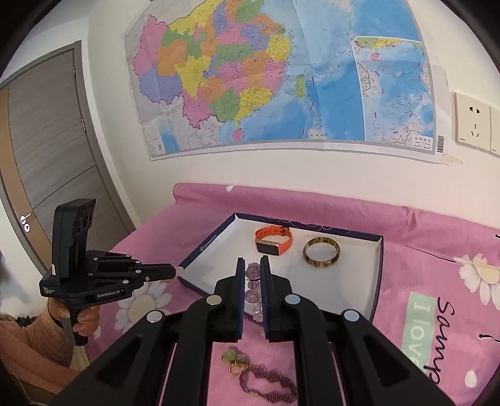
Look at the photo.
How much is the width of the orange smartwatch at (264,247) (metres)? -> About 0.064 m
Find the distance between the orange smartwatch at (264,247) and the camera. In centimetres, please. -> About 32.0 cm
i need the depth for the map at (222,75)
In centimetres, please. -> About 34.2 cm
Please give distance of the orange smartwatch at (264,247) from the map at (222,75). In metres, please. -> About 0.379 m
